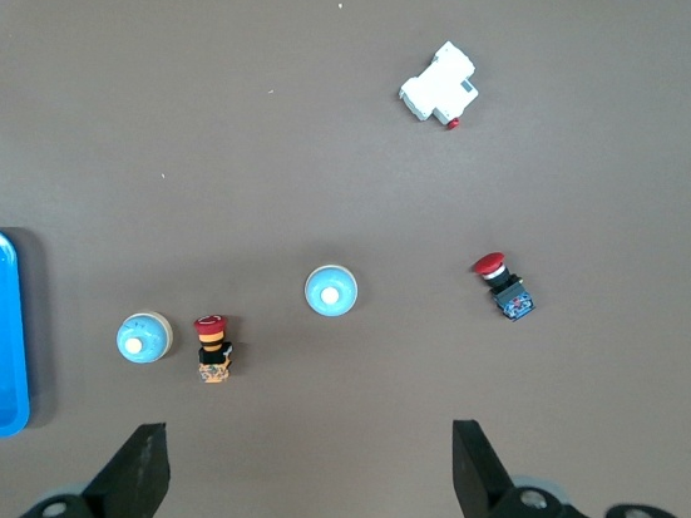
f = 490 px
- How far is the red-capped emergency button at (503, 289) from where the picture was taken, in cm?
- The camera is separated from the red-capped emergency button at (503, 289) by 57.8 centimeters.
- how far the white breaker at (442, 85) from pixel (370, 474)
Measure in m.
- In the real scene, the white breaker at (442, 85) and pixel (370, 474) are separated by 0.489 meters, point to point.
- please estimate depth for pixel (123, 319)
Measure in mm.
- The z-distance from the camera to pixel (123, 319) is 615 millimeters.
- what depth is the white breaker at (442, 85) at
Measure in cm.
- From the viewpoint of this photo, the white breaker at (442, 85) is 53.9 centimeters away.
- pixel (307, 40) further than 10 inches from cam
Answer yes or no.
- yes
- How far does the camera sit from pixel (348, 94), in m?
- In camera coordinates, pixel (348, 94) has a depth of 0.574 meters.
